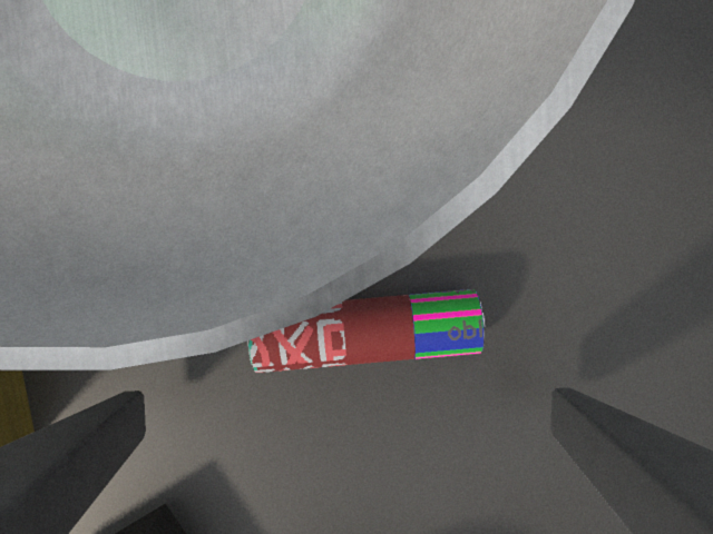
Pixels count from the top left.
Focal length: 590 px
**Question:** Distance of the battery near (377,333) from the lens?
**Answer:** Close to 12.3 centimeters.

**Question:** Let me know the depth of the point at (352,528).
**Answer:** Its depth is about 14.3 centimeters.

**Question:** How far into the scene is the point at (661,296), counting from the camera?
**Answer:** 13.7 centimeters, roughly.

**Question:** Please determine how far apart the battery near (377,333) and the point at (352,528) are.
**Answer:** About 5.4 centimeters.

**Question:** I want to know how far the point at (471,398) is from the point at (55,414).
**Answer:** Around 9.9 centimeters.

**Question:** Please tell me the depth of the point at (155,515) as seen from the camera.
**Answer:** It's 13.6 centimeters away.

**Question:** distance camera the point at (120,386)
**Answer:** I'd say 13.8 centimeters.

